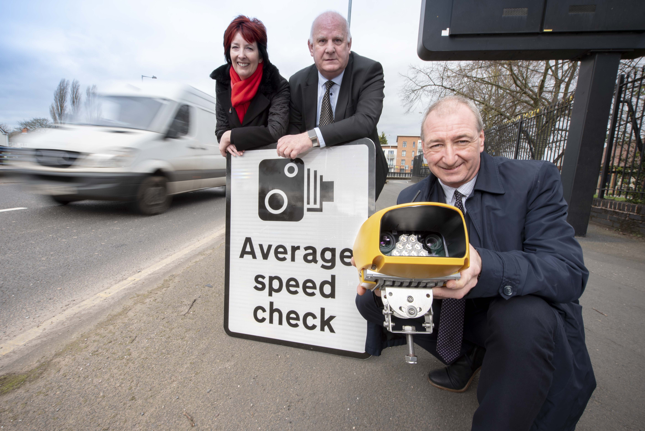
what depth is the red scarf at
I need it in m.
Answer: 1.53 m.
How far is the average speed check sign from me, looking through this camera? I need it in m.
Answer: 1.41 m.
Work out how far the leather shoe is from the camera's viewpoint. I need it in m.
Answer: 1.27 m.
Checking: how far is the leather shoe at pixel (458,371) from the yellow speed camera at pixel (411,260)? I need it in m.
Answer: 0.68 m.
What's the camera depth reading for the purple polka dot tie at pixel (451,318)? I need it in m.
Answer: 1.15 m.
In this picture, how far from the camera is the yellow speed camera? I need it in m.
Answer: 0.83 m.
What depth would a depth sensor at the camera report for the surface at (313,85)? I need it in m.
Answer: 1.61 m.
i need the depth for the surface at (241,305)
I need it in m.
Answer: 1.49 m.
